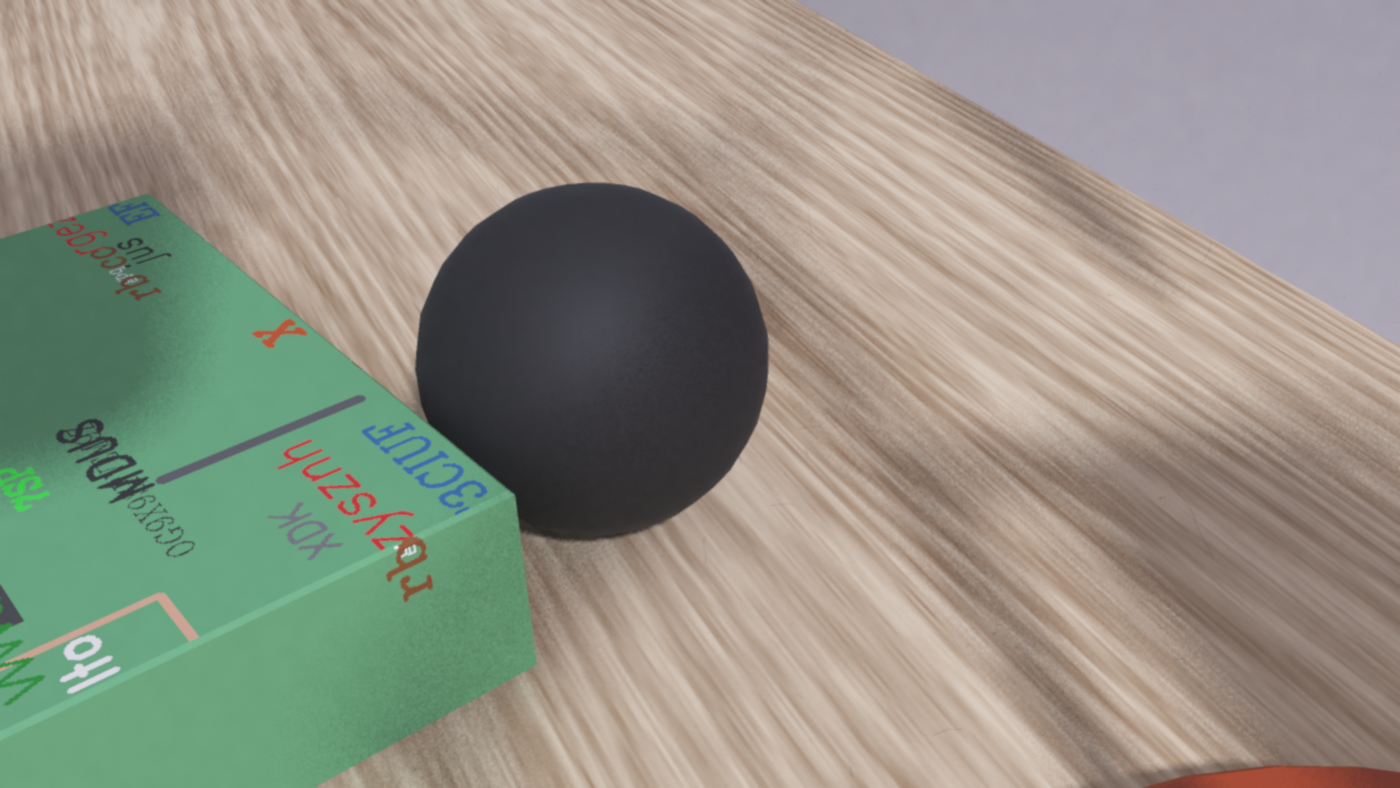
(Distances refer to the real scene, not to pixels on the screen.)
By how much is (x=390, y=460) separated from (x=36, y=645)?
6.1 cm

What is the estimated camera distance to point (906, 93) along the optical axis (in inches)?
18.79

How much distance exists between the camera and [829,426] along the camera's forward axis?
322 mm

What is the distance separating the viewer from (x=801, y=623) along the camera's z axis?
0.884ft

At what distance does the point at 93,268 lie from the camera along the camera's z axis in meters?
0.312

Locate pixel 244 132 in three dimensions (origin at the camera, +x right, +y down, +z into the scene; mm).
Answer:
(-144, -82, 471)

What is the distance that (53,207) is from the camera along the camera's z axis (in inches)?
16.90

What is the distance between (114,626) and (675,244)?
0.363 ft

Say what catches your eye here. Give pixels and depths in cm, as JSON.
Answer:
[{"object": "ball", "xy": [594, 356], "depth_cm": 25.1}]

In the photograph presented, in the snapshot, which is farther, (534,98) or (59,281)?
(534,98)

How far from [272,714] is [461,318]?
0.241 ft

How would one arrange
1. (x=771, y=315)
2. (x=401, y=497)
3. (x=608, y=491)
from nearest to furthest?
1. (x=401, y=497)
2. (x=608, y=491)
3. (x=771, y=315)

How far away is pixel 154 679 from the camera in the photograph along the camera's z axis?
0.693 ft

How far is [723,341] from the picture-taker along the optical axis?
0.262 metres

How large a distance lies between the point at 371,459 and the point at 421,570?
2.5cm

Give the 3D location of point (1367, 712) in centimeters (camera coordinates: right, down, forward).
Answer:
(11.0, 5.2, 24.6)

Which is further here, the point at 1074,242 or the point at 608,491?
the point at 1074,242

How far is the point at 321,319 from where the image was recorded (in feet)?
1.210
